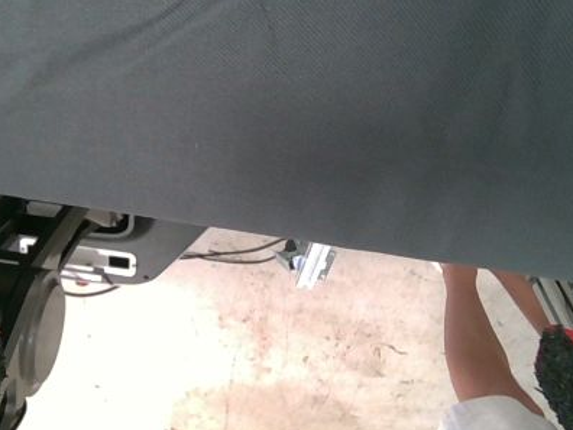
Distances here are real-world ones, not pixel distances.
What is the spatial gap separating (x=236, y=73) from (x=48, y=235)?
1.742ft

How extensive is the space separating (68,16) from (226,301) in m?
1.32

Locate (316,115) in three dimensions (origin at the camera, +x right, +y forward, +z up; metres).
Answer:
(0.010, 0.199, 0.035)

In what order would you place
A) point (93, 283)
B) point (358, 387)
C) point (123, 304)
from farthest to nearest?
point (358, 387), point (123, 304), point (93, 283)

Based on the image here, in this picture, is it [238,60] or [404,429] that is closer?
[238,60]

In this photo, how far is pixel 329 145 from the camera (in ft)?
0.68

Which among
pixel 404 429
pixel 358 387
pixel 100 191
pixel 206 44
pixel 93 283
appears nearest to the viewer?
pixel 206 44

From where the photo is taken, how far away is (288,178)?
0.21 metres

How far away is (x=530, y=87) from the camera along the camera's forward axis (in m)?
0.19

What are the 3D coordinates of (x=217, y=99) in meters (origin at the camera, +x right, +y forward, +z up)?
(-0.024, 0.193, 0.040)

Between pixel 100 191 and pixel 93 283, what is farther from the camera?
pixel 93 283

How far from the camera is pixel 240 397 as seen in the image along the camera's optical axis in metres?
1.71

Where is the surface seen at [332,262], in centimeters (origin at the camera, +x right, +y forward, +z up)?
(10.6, 137.1, -11.5)

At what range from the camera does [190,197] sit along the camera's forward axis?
0.22m

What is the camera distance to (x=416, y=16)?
0.587 feet

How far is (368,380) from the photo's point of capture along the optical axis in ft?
5.44

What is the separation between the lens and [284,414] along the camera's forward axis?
1.76 metres

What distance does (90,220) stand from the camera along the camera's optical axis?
0.82 m

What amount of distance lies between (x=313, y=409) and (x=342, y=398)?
3.99 inches

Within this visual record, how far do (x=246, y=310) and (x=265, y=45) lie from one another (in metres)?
1.33

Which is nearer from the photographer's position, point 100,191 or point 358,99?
point 358,99

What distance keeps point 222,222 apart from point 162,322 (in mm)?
1345

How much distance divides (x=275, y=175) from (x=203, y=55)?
5.3cm
